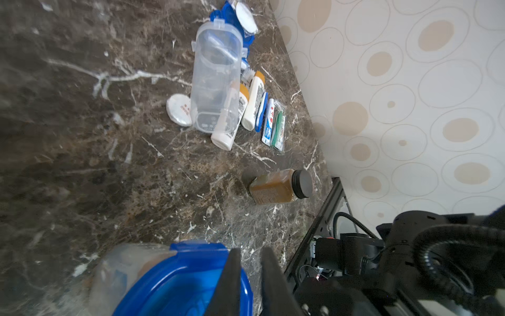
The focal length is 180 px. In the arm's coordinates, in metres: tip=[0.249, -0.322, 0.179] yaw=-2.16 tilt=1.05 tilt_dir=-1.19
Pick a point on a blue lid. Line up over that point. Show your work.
Blue lid: at (180, 281)
Where the gripper would land: (220, 252)
Gap right in the picture ≈ -0.029 m
Gap up in the picture ≈ -0.009 m
Picture right, in the arm's axes = (cos(yaw), sin(yaw)) = (cos(-2.16), sin(-2.16)) = (-0.556, -0.831)
Picture up, in the arm's axes = (-sin(yaw), cos(yaw)) = (0.831, -0.556)
Move = gap right × picture right + gap up × picture up = -0.029 × (-0.556, -0.831) + (-0.009) × (0.831, -0.556) = (0.009, 0.029) m
New position = tip + move = (0.249, -0.322) + (0.009, 0.029) = (0.258, -0.293) m
Length of the move = √(0.009² + 0.029²) = 0.030 m
Lined up before the move (within 0.02 m)? 0.030 ≥ 0.02, so no
